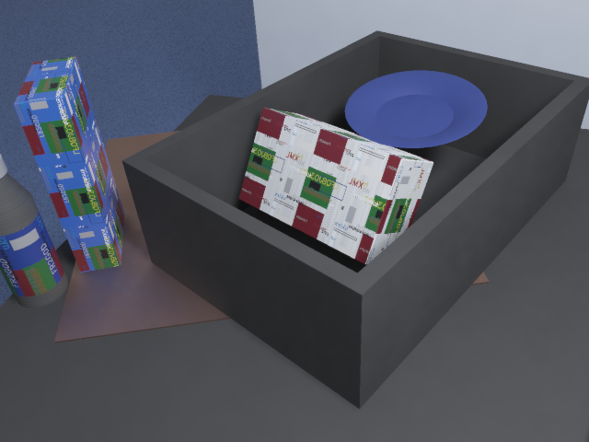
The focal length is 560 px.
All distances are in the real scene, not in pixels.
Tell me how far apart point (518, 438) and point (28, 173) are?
74.70 inches

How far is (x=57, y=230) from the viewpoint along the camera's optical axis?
1.651 meters

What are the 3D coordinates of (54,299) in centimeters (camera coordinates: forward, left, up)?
(52.6, 22.7, -7.5)

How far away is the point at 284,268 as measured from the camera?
0.388m

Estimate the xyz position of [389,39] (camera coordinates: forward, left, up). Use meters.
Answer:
(0.676, -0.115, 0.220)

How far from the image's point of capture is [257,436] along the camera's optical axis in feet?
1.327

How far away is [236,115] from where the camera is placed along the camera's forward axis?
552mm

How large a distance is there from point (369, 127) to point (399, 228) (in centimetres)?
11.4

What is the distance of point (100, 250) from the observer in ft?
1.777

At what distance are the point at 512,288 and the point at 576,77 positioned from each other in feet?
0.744

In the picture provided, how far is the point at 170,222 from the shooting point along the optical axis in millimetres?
480

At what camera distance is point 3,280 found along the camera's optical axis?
1.490m

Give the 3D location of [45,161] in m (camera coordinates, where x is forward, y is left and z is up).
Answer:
(0.475, 0.213, 0.051)

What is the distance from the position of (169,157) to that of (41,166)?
0.356ft

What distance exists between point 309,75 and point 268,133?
10.5 cm

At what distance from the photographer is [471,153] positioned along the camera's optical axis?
678mm

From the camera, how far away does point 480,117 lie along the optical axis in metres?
0.542
